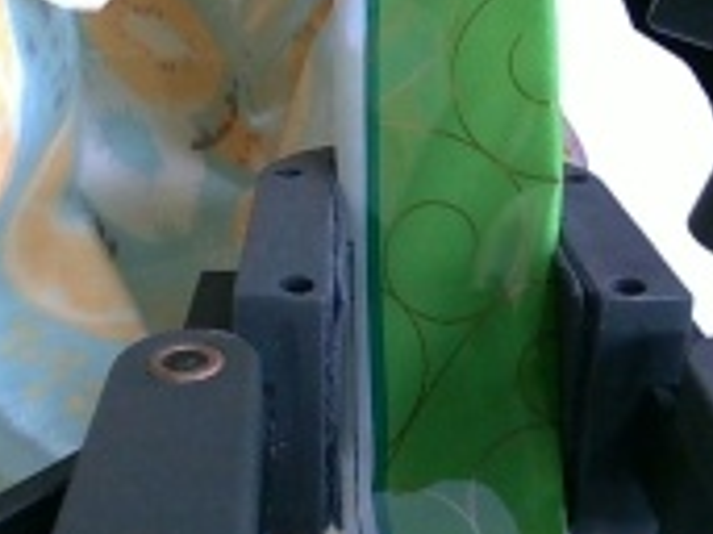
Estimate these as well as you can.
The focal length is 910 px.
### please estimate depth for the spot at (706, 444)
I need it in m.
0.070

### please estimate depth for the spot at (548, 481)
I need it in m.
0.089

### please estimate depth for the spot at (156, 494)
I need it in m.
0.062

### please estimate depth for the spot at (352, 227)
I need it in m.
0.091

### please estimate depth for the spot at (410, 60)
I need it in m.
0.089

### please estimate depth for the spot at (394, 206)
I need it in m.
0.089

